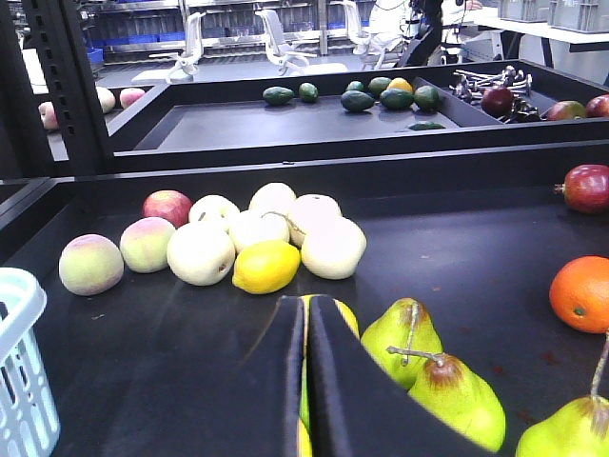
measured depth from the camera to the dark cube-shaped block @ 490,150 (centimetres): Not in frame.
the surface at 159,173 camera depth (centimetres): 83
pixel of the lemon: 266,267
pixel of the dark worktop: 457,257
